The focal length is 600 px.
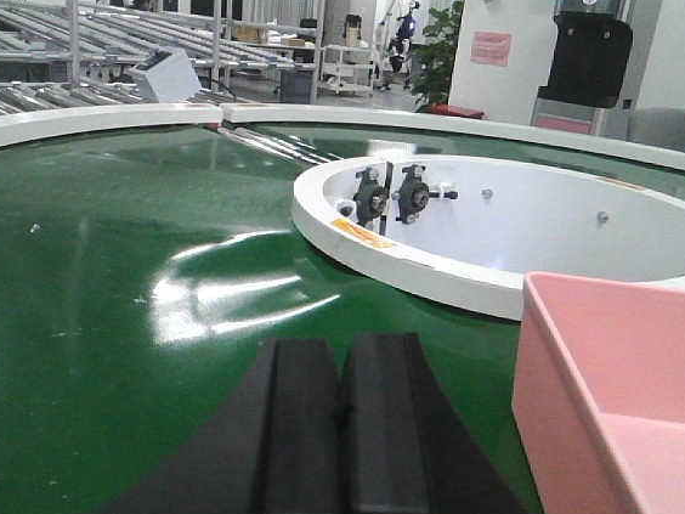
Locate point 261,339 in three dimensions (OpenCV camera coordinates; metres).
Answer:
(-0.065, 0.067, 0.490)

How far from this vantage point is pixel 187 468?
83 millimetres

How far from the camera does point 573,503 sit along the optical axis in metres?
0.30

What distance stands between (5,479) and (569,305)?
0.35 m

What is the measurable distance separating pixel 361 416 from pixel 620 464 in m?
0.19

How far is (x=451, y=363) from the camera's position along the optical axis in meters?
0.49

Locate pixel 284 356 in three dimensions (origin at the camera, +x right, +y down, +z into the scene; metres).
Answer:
(-0.011, 0.019, 0.114)

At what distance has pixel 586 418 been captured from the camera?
0.928ft

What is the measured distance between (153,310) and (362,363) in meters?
0.44

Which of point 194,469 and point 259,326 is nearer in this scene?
point 194,469

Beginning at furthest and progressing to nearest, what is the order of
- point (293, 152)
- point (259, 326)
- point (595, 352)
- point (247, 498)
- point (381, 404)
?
point (293, 152) > point (259, 326) > point (595, 352) > point (381, 404) > point (247, 498)

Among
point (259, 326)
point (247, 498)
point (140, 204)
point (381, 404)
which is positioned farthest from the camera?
point (140, 204)

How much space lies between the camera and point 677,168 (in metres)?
1.45

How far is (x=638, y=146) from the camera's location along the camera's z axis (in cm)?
150.4

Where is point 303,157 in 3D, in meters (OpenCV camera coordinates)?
(-0.075, -0.190, 1.134)

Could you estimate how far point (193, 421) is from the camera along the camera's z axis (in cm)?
38.9

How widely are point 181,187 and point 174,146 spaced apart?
0.881 feet

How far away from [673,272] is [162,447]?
78.9 cm

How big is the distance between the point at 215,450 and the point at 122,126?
1211 mm

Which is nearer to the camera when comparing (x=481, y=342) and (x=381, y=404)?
(x=381, y=404)

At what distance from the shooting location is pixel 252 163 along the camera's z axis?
1042 mm

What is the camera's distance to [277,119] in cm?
145.3

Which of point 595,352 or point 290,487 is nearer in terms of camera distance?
point 290,487
